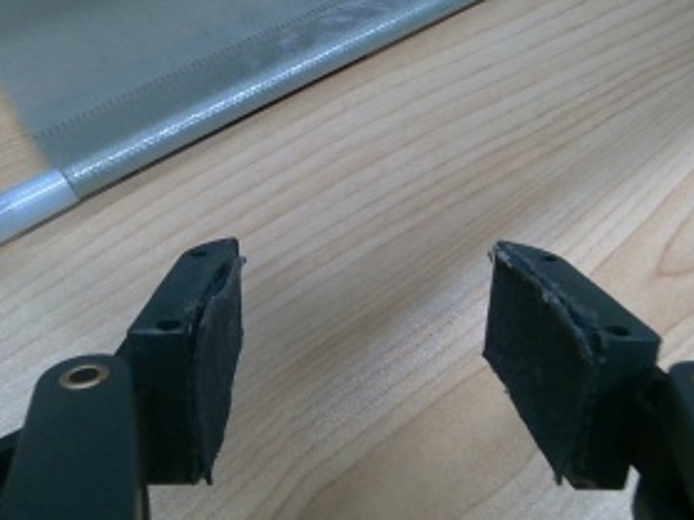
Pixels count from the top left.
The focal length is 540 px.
| measured depth of the spot at (329, 110) | 17.3 cm |
| the spot at (210, 434) vs the spot at (312, 429) nearer camera | the spot at (210, 434) |
| camera-to-spot at (473, 255) distance | 15.0 cm |
| the spot at (175, 118) depth value | 15.9 cm |
| depth of the spot at (583, 461) | 7.6 cm |
